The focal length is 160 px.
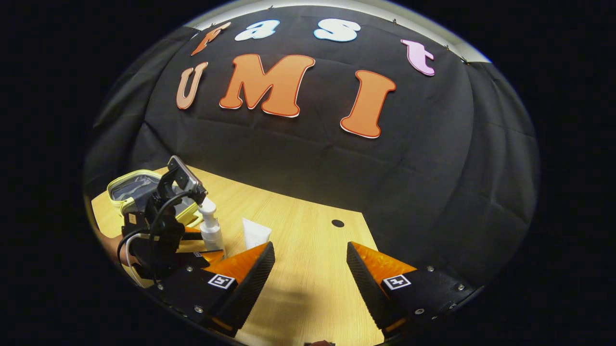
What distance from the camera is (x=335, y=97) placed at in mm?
478

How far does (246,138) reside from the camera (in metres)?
0.579

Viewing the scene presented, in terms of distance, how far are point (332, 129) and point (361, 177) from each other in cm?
24.6

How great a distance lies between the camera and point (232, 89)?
47.9cm

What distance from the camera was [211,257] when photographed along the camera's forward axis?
198mm

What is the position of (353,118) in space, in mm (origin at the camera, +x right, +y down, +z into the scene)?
(159, -244, 507)

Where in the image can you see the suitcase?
[134, 187]

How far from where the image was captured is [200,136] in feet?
1.923

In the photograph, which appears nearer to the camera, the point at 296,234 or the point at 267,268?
the point at 267,268

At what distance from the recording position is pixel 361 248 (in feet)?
0.414

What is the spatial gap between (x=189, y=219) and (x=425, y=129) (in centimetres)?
91.5

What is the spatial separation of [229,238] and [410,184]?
72.7 cm

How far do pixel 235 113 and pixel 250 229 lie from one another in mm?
528

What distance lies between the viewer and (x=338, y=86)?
45.9 cm

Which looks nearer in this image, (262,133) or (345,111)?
(345,111)

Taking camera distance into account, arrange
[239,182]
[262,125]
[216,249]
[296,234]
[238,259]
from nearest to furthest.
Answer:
[238,259]
[216,249]
[296,234]
[262,125]
[239,182]

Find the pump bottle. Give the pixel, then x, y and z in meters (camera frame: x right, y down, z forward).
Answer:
(211, 230), at (-0.192, 0.118, 0.241)

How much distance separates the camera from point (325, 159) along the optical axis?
0.591 meters

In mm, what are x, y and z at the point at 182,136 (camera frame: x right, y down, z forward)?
(-691, -254, 592)

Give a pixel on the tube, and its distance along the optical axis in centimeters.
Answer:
[255, 233], 25.8 centimeters
